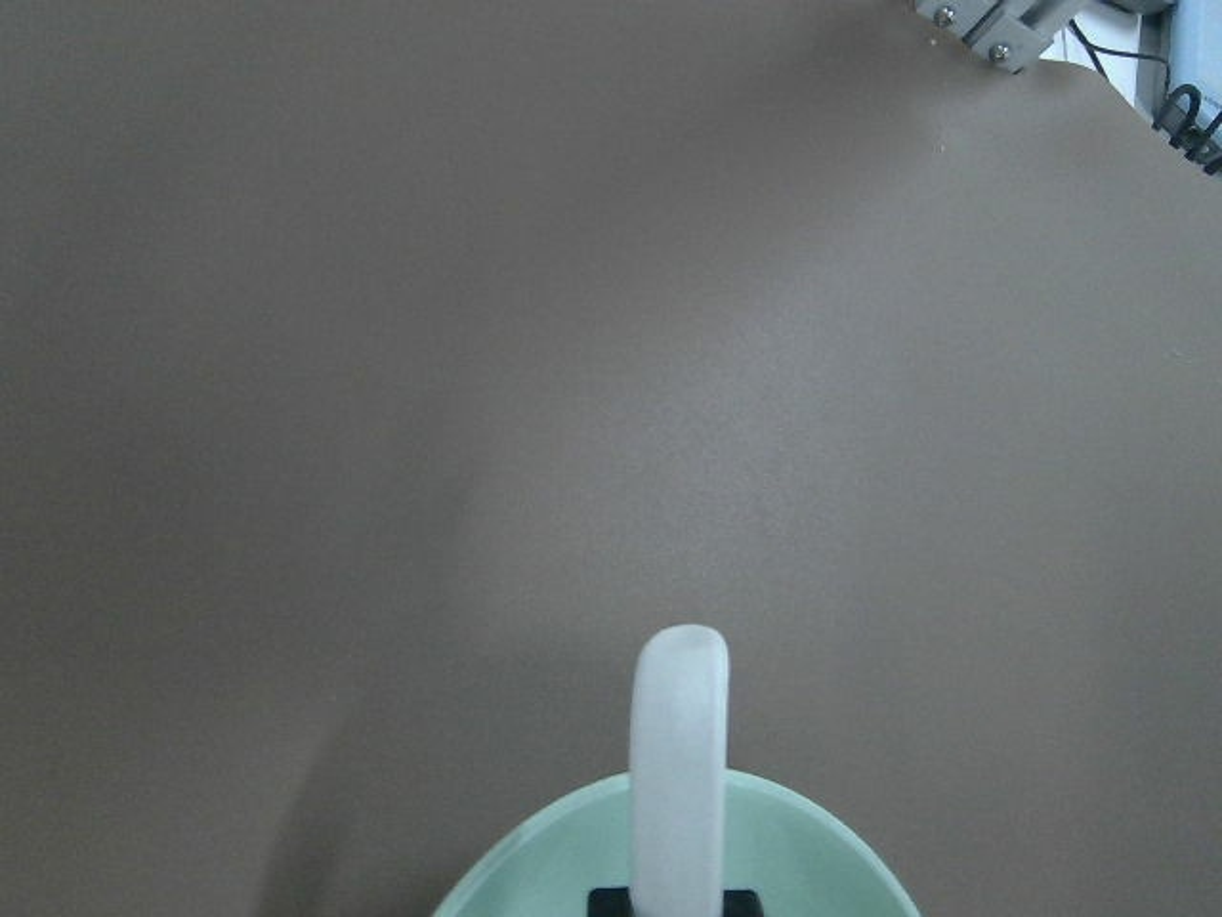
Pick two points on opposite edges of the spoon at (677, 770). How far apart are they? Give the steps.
Real span ≈ 1.8 cm
Edges: (628, 769), (725, 772)
Apparent span = √((725 − 628)² + (772 − 769)²) = 97 px
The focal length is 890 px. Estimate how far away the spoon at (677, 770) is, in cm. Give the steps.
Depth = focal length × real span / apparent span = 890 × 1.8 / 97 = 16.5 cm
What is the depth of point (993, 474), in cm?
34.0
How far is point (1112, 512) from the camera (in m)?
0.36
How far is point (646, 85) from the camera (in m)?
0.34
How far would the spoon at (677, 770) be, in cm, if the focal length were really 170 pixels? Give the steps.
Depth = focal length × real span / apparent span = 170 × 1.8 / 97 = 3.2 cm
